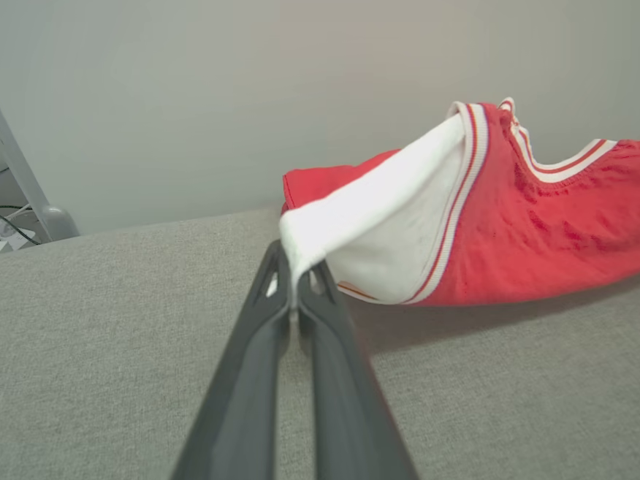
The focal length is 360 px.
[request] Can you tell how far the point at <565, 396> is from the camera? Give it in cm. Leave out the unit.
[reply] 22.3
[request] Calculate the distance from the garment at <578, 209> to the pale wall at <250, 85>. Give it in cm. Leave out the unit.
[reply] 39.6
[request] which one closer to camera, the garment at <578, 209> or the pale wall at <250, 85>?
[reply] garment
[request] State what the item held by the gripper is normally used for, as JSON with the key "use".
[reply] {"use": "being worn as clothing"}
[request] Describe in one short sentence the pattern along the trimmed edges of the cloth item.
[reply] The edges have white ribbed bands with thin red stripes running along them.
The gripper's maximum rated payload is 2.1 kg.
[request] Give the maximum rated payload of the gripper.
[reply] 2.1 kg
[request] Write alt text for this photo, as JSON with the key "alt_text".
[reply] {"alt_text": "A dark gripper pinching part of a red and white garment above a grey fabric-like surface, with a plain pale wall behind."}
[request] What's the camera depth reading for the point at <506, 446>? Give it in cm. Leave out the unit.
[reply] 20.0
